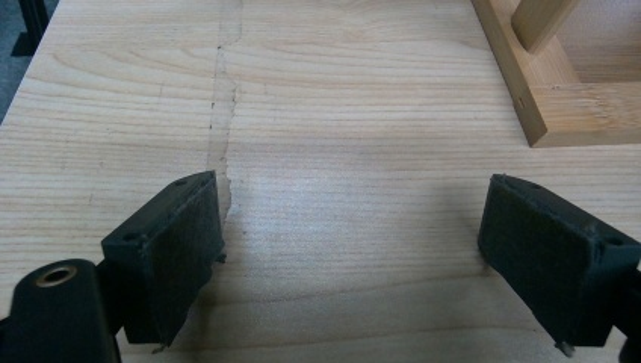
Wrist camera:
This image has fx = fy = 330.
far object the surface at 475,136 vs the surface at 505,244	The surface at 475,136
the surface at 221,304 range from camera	9 centimeters
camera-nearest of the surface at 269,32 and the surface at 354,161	The surface at 354,161
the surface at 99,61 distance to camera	13 centimeters
